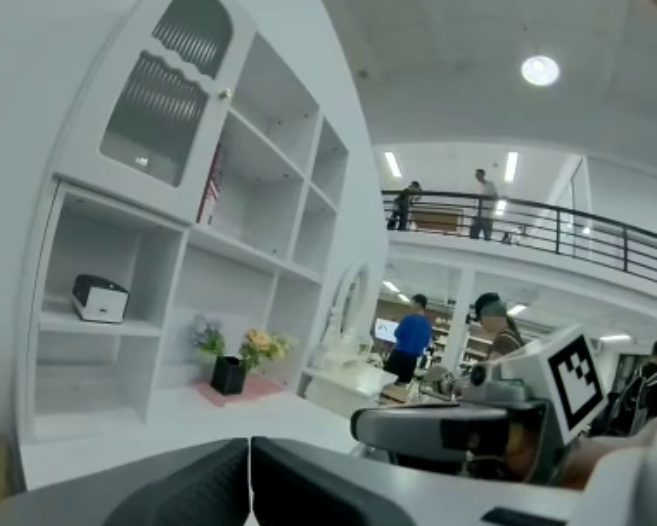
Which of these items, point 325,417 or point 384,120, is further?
point 384,120

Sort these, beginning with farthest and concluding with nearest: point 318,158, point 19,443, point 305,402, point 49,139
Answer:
1. point 318,158
2. point 305,402
3. point 49,139
4. point 19,443

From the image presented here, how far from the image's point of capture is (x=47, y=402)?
31.4cm

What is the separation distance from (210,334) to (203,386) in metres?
0.21

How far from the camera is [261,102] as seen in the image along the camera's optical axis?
3.188ft

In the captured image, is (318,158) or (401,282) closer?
(318,158)

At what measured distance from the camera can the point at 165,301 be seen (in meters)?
0.50

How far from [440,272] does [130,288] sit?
16.474 feet

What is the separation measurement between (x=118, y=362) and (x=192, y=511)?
2.490 feet

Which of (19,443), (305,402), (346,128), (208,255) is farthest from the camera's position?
(346,128)

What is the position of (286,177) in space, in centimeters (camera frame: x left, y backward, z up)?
(14.2, -94.2, 31.2)

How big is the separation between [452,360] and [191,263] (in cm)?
431.6

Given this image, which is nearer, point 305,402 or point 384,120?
point 305,402

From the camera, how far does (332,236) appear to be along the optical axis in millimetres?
1172

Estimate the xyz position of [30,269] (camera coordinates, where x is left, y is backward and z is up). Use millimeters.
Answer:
(460, -245, 19)

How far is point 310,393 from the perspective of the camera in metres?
1.57

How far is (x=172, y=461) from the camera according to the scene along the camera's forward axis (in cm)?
6.2

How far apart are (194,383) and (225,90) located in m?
0.93

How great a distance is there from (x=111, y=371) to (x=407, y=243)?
4699mm

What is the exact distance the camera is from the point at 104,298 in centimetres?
38.2

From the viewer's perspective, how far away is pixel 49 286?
0.40 m

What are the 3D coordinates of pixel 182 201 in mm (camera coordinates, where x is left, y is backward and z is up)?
(298, -497, 142)

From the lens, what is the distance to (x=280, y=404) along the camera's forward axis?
0.89m
